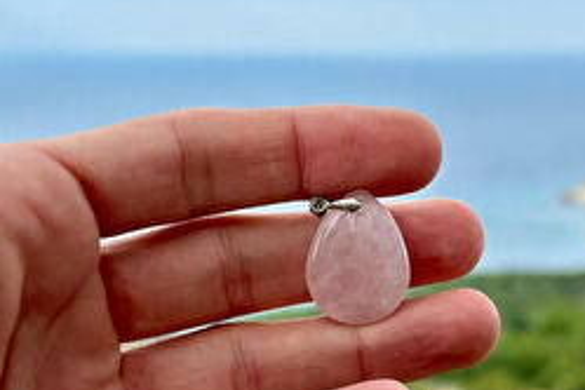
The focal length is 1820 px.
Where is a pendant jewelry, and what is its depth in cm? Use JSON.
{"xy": [355, 259], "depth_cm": 34.5}
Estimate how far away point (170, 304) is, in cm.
33.9
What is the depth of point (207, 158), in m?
0.33
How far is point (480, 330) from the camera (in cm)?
33.1
